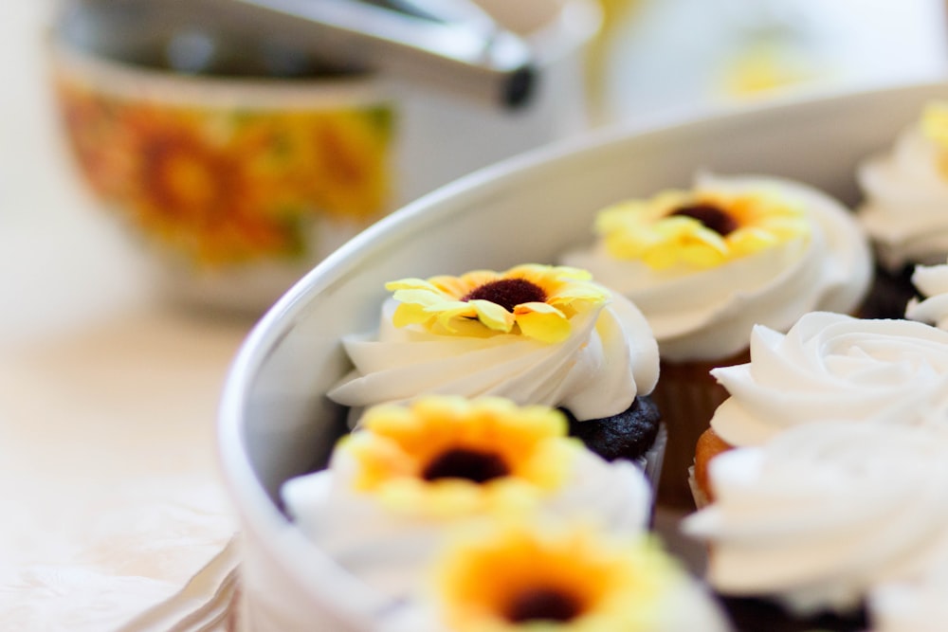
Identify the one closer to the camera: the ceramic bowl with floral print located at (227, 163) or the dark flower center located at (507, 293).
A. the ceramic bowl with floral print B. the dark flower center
B.
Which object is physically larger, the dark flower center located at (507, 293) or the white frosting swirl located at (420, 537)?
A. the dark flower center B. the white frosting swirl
B.
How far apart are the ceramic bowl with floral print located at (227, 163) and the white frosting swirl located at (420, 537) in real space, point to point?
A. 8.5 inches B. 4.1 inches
A.
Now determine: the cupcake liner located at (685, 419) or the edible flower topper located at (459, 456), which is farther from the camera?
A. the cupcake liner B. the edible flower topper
A.
